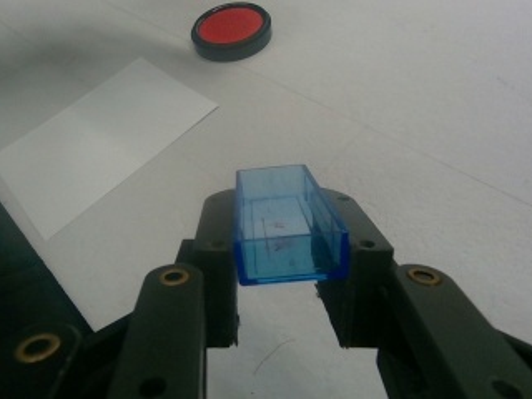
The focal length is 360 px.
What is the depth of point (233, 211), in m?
0.096
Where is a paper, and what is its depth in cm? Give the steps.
Position in the image: (73, 158)
Edge pixels: (18, 199), (175, 81)
Size in pixels = sqrt((175 - 18)**2 + (199 - 81)**2) = 196 px
Physical size ~ 14.5 cm
Distance = focal length * physical size / size in pixels = 360 * 14.5 / 196 = 26.6 cm
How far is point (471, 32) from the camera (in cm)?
27.0
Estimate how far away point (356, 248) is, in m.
0.073
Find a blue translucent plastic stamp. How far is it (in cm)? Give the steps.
Position in the image: (291, 243)
Edge pixels: (235, 227), (341, 220)
Size in pixels = sqrt((341 - 235)**2 + (227 - 220)**2) = 106 px
Physical size ~ 2.5 cm
Distance = focal length * physical size / size in pixels = 360 * 2.5 / 106 = 8.5 cm
